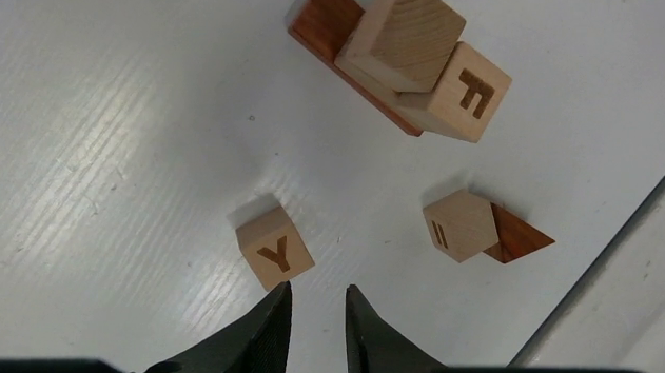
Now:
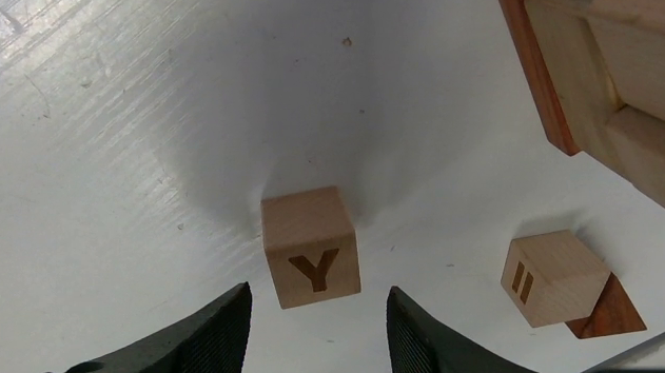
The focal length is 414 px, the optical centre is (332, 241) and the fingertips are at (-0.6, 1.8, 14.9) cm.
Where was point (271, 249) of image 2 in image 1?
[246, 252]
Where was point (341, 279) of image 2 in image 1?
[297, 257]
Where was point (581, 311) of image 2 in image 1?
[489, 240]
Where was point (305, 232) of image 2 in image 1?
[263, 233]
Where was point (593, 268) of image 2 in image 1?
[479, 204]
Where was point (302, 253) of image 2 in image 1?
[264, 245]
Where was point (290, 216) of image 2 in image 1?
[253, 230]
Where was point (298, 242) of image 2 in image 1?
[260, 240]
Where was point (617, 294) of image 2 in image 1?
[508, 219]
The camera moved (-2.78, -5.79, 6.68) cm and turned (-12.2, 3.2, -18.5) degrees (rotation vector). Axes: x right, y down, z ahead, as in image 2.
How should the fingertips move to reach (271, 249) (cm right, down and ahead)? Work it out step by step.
In image 1: (246, 252)
Lens distortion: small
Corrected for the turn = (246, 252) rotated by (12.2, -3.2, 18.5) degrees = (235, 131)
Shift in y = 131 - 249 = -118 px
Pixels from centre = 131 - 241 = -110 px
Depth = (focal length · move down - pixels from centre · move ahead) / shift = (414 · (-5.79) - (-110) · 6.68) / (-118) = (-2397.06 - (-734.8)) / (-118) = -1662.26 / (-118) = 14.1 cm
Right of the camera = (x - centre x) · depth / focal length = (271 - 332) · 14.1 / 414 = -2.1 cm
Down from the camera = (y - centre y) · depth / focal length = (249 - 241) · 14.1 / 414 = 0.3 cm
From the fingertips = (right, down, depth) - fingertips = (-2.1, 0.3, 14.1) - (-0.6, 1.8, 14.9) = (-1.5, -1.5, -0.8) cm
If I closed now, would that point be between the fingertips? maybe
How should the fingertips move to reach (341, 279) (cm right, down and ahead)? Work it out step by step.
In image 1: (297, 257)
Lens distortion: small
Corrected for the turn = (297, 257) rotated by (12.2, -3.2, 18.5) degrees = (284, 153)
Shift in y = 153 - 279 = -126 px
Pixels from centre = 153 - 241 = -88 px
Depth = (focal length · move down - pixels from centre · move ahead) / shift = (414 · (-5.79) - (-88) · 6.68) / (-126) = (-2397.06 - (-587.84)) / (-126) = -1809.22 / (-126) = 14.4 cm
Right of the camera = (x - centre x) · depth / focal length = (341 - 332) · 14.4 / 414 = 0.3 cm
Down from the camera = (y - centre y) · depth / focal length = (279 - 241) · 14.4 / 414 = 1.3 cm
From the fingertips = (right, down, depth) - fingertips = (0.3, 1.3, 14.4) - (-0.6, 1.8, 14.9) = (0.9, -0.5, -0.5) cm
If I closed now, would that point be between the fingertips? yes
